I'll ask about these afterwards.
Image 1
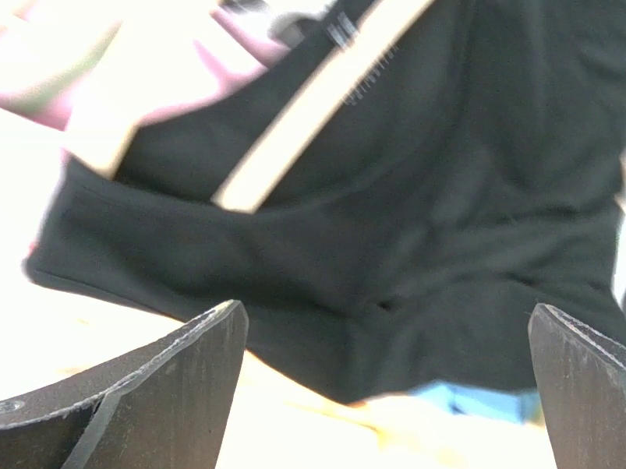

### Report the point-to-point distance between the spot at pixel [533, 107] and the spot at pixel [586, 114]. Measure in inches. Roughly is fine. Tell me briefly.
Just about 2 in.

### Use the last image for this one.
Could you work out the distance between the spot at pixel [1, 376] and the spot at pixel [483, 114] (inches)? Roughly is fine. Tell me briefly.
27 in or so.

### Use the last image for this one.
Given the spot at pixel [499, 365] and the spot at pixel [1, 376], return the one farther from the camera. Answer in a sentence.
It's the spot at pixel [1, 376].

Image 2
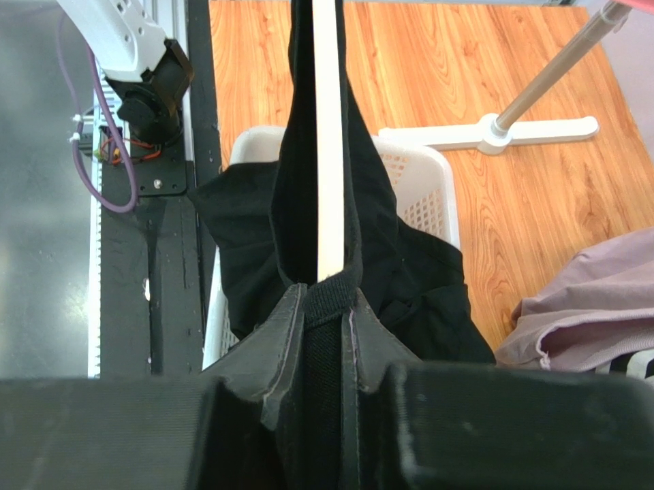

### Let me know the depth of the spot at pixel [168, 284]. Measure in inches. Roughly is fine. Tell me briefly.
Close to 21 in.

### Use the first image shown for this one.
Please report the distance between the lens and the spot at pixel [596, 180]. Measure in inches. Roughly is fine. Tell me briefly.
Close to 15 in.

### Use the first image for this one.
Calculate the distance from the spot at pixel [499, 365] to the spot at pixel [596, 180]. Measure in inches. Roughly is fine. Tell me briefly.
About 7 in apart.

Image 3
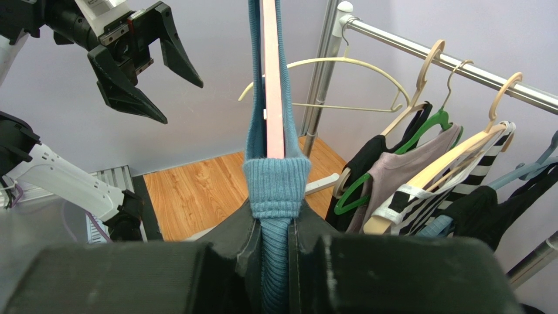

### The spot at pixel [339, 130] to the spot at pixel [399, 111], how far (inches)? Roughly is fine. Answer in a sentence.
I get 11 in.

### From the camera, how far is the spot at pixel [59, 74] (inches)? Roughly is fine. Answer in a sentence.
The spot at pixel [59, 74] sits about 28 in away.

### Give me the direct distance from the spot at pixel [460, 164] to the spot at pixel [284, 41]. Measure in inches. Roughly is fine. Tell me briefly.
Around 29 in, point to point.

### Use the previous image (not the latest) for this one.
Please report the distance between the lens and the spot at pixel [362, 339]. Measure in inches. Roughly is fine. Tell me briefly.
Roughly 4 in.

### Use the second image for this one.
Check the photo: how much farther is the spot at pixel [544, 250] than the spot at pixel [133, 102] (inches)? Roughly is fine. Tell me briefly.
Approximately 7 in.

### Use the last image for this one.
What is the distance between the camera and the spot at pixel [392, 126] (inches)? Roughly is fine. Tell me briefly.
17 in, roughly.

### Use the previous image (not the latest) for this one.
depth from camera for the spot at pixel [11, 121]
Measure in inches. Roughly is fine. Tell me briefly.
Close to 22 in.

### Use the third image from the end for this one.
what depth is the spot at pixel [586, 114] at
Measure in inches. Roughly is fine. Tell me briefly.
Roughly 15 in.

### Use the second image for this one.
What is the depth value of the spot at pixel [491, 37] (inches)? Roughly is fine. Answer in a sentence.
It's about 30 in away.

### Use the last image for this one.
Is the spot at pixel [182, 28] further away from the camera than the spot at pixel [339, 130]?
no

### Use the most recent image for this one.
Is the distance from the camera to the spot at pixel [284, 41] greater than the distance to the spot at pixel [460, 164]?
yes

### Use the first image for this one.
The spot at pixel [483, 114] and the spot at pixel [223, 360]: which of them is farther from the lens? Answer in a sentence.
I'd go with the spot at pixel [483, 114].

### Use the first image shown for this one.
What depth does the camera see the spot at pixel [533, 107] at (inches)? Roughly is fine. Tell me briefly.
Roughly 15 in.

